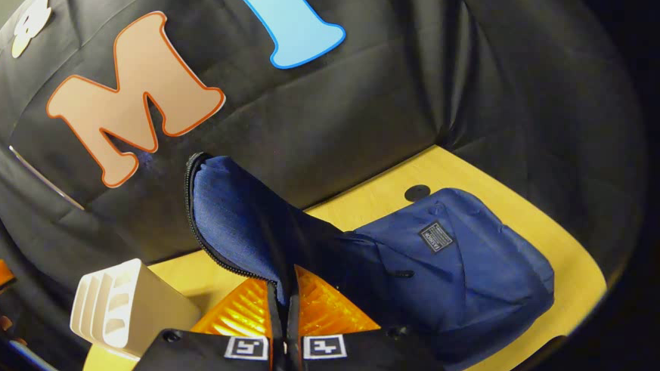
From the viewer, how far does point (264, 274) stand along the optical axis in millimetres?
111

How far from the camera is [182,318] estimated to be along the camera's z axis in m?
0.35

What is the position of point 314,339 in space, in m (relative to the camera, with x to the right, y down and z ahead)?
(-0.002, 0.062, 0.070)

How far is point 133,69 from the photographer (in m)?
0.31

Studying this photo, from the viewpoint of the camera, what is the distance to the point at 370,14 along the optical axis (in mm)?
404

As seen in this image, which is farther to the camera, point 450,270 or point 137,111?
point 137,111

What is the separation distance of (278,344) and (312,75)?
500mm

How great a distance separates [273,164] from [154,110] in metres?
0.30

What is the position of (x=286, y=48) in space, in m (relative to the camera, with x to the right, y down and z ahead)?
(-0.075, -0.311, 0.408)

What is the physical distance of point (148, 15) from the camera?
0.27 meters

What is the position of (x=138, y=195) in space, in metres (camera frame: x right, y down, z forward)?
(-0.469, 0.038, 0.463)

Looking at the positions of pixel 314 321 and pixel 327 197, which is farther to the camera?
pixel 327 197

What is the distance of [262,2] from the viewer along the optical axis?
0.34 metres

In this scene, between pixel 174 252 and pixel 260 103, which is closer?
pixel 260 103

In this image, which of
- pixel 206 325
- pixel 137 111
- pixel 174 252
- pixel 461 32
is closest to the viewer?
pixel 206 325

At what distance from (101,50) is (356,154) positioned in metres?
0.67

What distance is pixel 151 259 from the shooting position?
605mm

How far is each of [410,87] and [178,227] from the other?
73.3 centimetres

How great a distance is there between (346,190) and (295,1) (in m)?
0.53

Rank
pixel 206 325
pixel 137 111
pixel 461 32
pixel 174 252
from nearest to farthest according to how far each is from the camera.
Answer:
pixel 206 325 < pixel 137 111 < pixel 461 32 < pixel 174 252

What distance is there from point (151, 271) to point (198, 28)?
569 millimetres

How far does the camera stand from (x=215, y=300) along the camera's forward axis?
448mm

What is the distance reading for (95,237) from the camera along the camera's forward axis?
487 mm
